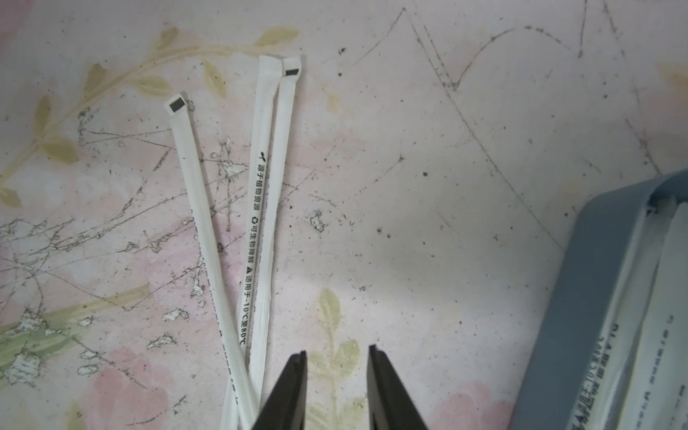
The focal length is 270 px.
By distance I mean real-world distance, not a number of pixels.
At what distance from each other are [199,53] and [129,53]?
51 millimetres

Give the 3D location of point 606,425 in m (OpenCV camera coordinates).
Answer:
(0.138, 0.103, 0.146)

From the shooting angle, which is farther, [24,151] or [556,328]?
[24,151]

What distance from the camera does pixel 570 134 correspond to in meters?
0.165

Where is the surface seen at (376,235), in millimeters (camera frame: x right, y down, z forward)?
(20, 12, 169)

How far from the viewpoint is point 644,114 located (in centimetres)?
16.4

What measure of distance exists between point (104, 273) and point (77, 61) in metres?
0.139

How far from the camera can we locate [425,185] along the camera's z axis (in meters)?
0.168

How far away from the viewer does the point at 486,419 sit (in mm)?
163

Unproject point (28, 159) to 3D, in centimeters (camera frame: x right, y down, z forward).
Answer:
(-22.2, -3.6, 18.0)

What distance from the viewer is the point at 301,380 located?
8.3 cm

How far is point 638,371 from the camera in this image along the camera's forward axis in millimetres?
148

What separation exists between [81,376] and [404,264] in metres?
0.228

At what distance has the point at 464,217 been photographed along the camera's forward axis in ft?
0.547

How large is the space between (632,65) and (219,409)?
32.0cm

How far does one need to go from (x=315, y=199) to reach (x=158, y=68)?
0.136 m

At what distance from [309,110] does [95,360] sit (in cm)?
21.2

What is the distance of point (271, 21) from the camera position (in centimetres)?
17.5

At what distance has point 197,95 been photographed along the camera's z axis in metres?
0.176
